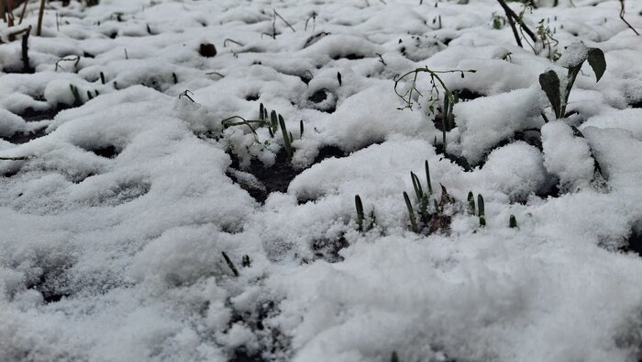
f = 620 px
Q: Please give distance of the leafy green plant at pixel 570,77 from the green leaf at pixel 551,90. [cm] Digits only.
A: 3.4
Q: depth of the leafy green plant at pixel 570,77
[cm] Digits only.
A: 76.0
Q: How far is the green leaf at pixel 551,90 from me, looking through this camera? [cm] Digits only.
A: 75.0
